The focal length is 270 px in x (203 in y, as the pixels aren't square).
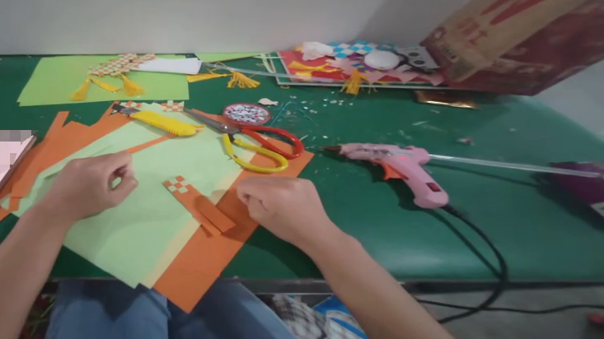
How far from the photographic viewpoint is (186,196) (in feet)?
0.989

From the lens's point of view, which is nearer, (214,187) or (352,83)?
(214,187)

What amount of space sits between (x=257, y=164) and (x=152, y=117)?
0.615 feet

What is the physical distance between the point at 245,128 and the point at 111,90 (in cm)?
26.3

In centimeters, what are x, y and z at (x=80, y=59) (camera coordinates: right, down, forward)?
(-42.8, -30.7, 40.8)

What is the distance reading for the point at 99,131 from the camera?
0.316m

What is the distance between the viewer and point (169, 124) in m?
0.357

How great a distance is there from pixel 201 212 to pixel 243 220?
47 millimetres

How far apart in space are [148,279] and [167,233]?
5.8 cm

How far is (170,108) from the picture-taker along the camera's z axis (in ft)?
1.298

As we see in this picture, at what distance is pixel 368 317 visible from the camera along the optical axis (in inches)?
11.25

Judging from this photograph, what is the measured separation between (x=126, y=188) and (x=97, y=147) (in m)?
0.135

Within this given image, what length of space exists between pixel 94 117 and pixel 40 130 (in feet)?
0.287

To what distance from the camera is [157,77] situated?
440 millimetres

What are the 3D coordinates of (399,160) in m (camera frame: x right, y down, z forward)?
(0.110, -0.017, 0.426)

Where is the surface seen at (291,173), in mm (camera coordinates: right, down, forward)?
(-13, 7, 379)

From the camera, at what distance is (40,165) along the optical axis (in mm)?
250

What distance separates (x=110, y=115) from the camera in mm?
341

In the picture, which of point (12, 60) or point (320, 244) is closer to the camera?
point (320, 244)

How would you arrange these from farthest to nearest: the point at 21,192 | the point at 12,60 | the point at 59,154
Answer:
the point at 12,60
the point at 59,154
the point at 21,192

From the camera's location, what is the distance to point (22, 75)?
0.329 meters

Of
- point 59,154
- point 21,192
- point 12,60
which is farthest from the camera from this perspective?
point 12,60

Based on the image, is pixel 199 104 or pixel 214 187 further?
pixel 199 104
